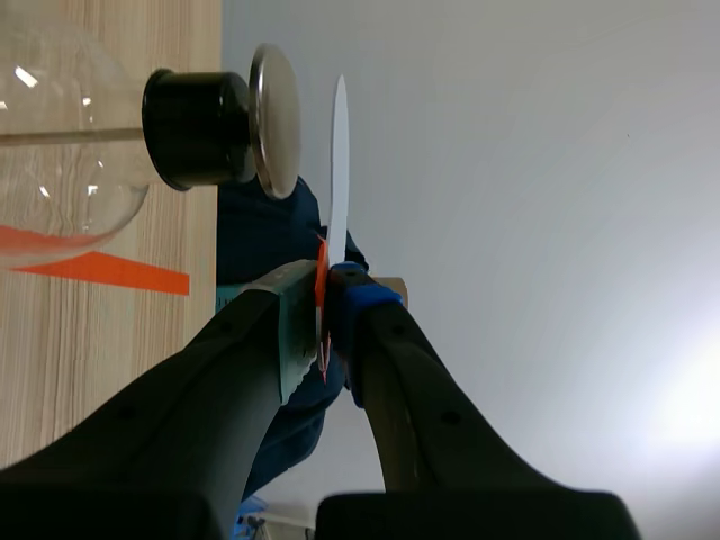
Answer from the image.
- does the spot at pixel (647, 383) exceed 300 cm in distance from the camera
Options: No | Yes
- No
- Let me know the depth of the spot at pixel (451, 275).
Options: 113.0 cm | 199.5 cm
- 113.0 cm
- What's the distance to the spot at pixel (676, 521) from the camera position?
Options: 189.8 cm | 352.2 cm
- 189.8 cm
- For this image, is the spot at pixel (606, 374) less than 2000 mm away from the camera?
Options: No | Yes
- Yes
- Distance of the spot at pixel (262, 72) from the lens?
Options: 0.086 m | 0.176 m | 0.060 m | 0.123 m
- 0.123 m
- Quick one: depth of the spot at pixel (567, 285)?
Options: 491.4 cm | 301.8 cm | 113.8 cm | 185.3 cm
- 113.8 cm
